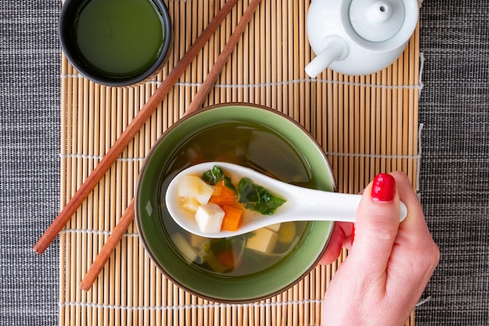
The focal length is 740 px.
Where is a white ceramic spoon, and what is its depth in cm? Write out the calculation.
Position in the image: (283, 213)
Edge pixels: (165, 197), (407, 211)
Size in the image = √((407 − 165)² + (211 − 197)²) = 242 px
Actual size ≈ 13.8 cm
Distance from the camera = focal length × actual size / size in the image = 740 × 13.8 / 242 = 42.2 cm
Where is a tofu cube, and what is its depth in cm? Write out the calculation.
Position in the image: (194, 188)
Edge pixels: (178, 181), (212, 195)
Size in the image = √((212 − 178)² + (195 − 181)²) = 37 px
Actual size ≈ 2.1 cm
Distance from the camera = focal length × actual size / size in the image = 740 × 2.1 / 37 = 42.0 cm
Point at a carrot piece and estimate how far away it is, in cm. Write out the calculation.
Position in the image: (223, 195)
Edge pixels: (213, 191), (237, 201)
Size in the image = √((237 − 213)² + (201 − 191)²) = 26 px
Actual size ≈ 1.5 cm
Distance from the camera = focal length × actual size / size in the image = 740 × 1.5 / 26 = 42.7 cm
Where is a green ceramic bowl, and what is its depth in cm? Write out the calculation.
Position in the image: (246, 149)
Edge pixels: (204, 296), (255, 107)
Size in the image = √((255 − 204)² + (296 − 107)²) = 196 px
Actual size ≈ 11.5 cm
Distance from the camera = focal length × actual size / size in the image = 740 × 11.5 / 196 = 43.4 cm
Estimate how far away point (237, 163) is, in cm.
43.9
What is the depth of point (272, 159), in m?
0.440
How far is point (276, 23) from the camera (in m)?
0.461
